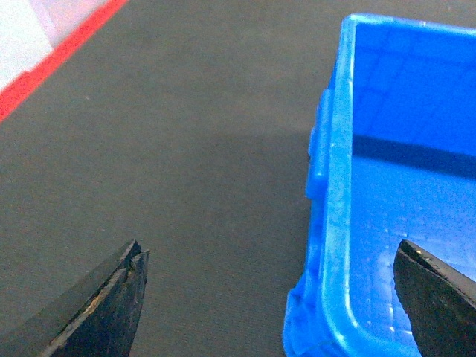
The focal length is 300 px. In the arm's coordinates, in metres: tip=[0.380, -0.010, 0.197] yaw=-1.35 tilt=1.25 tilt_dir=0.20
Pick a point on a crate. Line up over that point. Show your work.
Crate: at (401, 187)
Spot straight below the gripper: below the picture
Offset right in the picture ≈ 0.207 m
Offset up in the picture ≈ 0.205 m
Picture right, in the arm's axes = (cos(yaw), sin(yaw)) = (cos(-1.35), sin(-1.35)) = (0.219, -0.976)
Picture up, in the arm's axes = (-sin(yaw), cos(yaw)) = (0.976, 0.219)
Move = offset right · picture right + offset up · picture up = 0.207 · (0.219, -0.976) + 0.205 · (0.976, 0.219) = (0.245, -0.157) m
Goal = tip + move = (0.380, -0.010) + (0.245, -0.157) = (0.625, -0.167) m
Distance to move = √(0.245² + (-0.157)²) = 0.291 m
Lined up before the move (within 0.02 m)? 0.291 ≥ 0.02, so no
